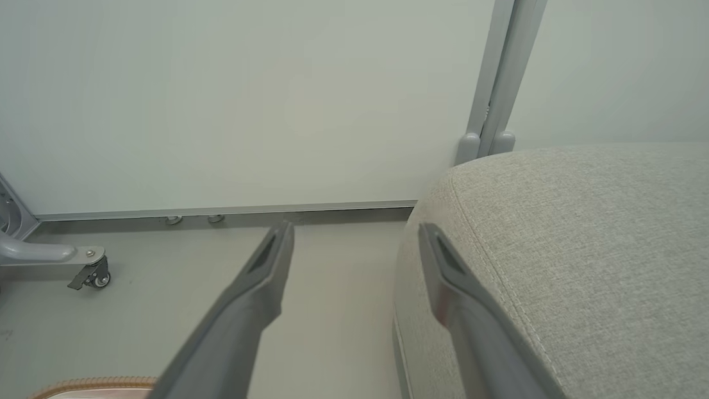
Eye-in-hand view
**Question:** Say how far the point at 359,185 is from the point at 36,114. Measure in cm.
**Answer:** Roughly 61.5 centimeters.

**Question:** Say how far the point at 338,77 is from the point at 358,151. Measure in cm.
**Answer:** Roughly 14.7 centimeters.

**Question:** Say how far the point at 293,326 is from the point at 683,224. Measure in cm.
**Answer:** Roughly 51.5 centimeters.

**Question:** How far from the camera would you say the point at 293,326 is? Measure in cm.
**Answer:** Roughly 54.5 centimeters.

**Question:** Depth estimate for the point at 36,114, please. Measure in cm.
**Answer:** Roughly 52.8 centimeters.

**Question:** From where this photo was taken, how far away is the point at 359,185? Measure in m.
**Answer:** Roughly 0.672 meters.

